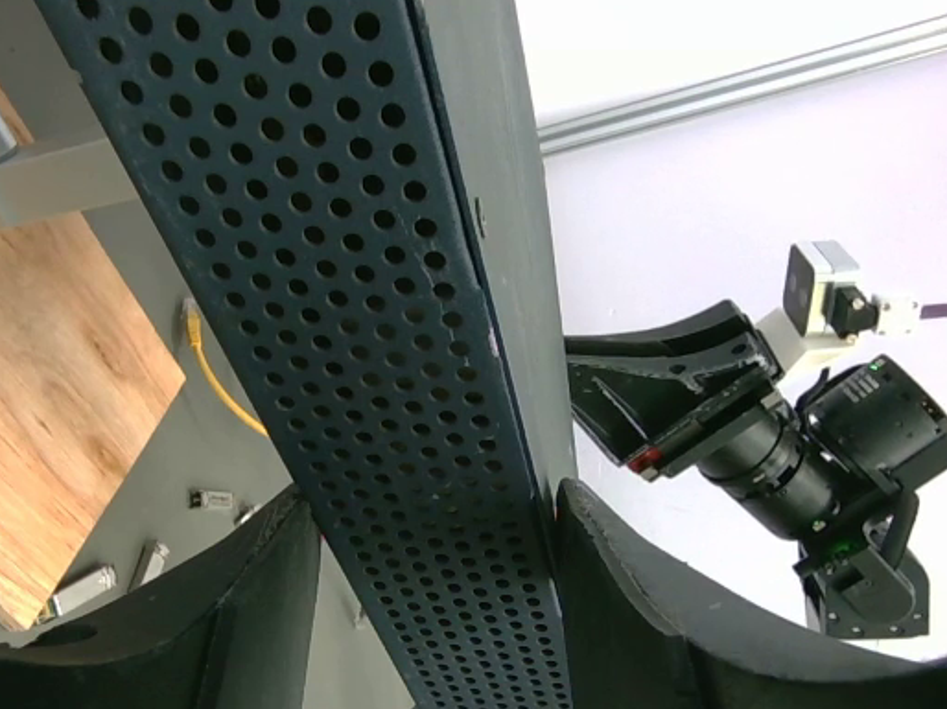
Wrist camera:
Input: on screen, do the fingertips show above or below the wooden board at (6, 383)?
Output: Below
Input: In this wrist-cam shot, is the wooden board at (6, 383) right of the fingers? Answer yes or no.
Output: No
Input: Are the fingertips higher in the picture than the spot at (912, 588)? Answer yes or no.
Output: Yes
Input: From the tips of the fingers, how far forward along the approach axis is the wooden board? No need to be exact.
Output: 18 cm
